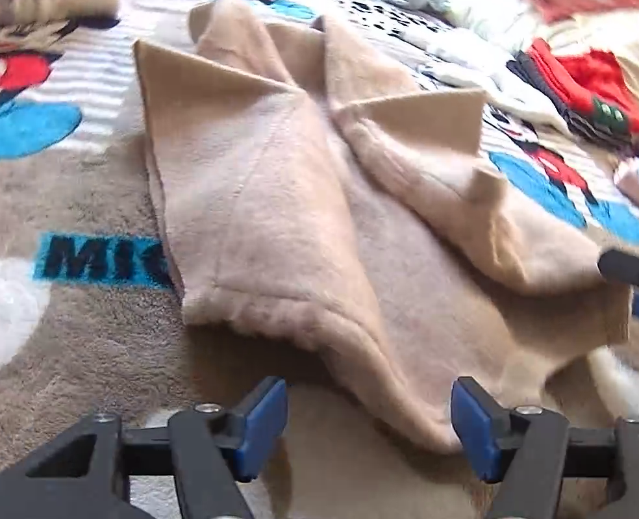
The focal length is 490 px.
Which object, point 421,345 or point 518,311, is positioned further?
point 518,311

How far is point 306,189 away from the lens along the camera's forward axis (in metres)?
0.231

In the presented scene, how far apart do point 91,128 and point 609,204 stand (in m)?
0.531

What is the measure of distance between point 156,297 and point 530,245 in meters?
0.209

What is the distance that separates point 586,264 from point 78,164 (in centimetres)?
30.8

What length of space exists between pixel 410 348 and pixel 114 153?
0.215m

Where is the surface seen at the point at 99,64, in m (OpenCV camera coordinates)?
(-0.199, -0.172, 0.374)

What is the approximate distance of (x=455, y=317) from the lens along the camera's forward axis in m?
0.233

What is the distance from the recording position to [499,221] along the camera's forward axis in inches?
10.18

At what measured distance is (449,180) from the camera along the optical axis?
0.865 ft

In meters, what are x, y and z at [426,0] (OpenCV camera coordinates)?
(0.249, -0.642, 1.052)

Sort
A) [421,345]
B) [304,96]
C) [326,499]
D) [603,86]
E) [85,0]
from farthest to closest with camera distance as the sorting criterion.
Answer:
[603,86] → [85,0] → [304,96] → [421,345] → [326,499]

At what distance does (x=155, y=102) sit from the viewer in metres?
0.291

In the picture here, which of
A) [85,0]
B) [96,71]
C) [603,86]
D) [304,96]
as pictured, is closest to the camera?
[304,96]

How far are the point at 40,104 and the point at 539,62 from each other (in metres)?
0.719

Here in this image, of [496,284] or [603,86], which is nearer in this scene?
[496,284]

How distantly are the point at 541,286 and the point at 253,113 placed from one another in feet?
0.664

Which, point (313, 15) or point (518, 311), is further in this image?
point (313, 15)

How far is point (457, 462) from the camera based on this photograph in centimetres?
19.5

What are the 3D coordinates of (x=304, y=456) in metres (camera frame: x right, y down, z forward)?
(-0.007, 0.077, 0.180)

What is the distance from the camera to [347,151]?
316mm

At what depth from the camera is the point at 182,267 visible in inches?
8.41

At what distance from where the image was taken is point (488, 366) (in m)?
0.223
